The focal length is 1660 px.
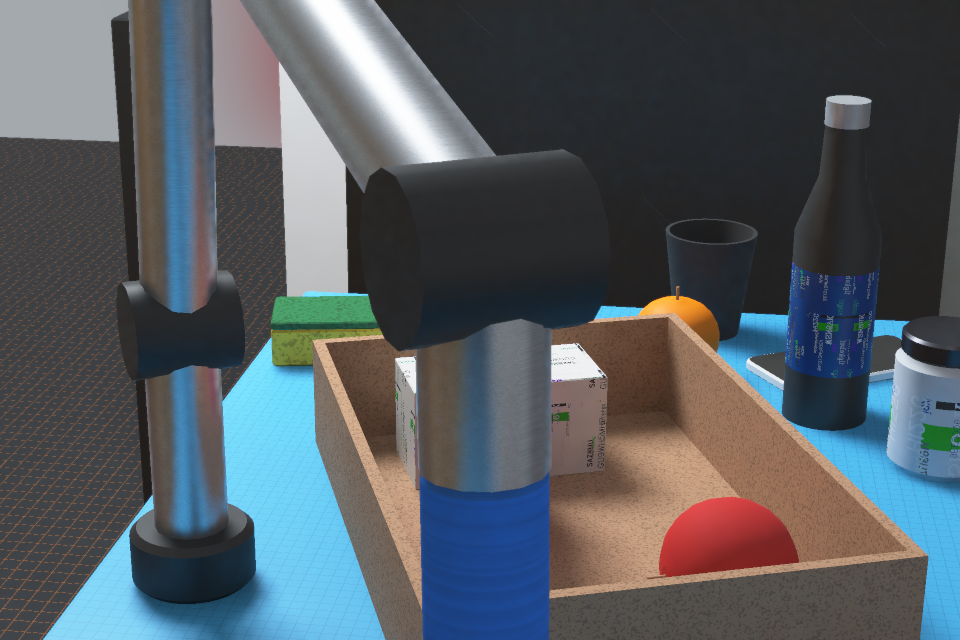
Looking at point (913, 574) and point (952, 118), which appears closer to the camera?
point (913, 574)

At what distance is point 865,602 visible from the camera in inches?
33.04

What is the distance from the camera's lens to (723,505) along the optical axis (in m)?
0.880

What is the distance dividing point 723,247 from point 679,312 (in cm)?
9.7

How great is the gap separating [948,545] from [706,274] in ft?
1.215

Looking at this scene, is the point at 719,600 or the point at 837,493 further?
the point at 837,493

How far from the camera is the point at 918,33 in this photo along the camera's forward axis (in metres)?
1.532

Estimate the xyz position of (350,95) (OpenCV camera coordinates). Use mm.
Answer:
(-42, -73, 544)

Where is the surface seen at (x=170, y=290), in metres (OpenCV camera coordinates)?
(-0.165, -0.016, 0.886)

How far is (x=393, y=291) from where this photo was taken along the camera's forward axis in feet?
1.604

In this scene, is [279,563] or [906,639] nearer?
[906,639]

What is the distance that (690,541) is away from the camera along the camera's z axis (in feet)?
2.853

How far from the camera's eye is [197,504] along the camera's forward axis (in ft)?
3.059

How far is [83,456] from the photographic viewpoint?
3362 millimetres

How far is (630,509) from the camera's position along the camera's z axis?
105.0 cm

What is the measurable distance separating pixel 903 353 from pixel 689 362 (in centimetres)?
14.3

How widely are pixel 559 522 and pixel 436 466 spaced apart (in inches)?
21.23
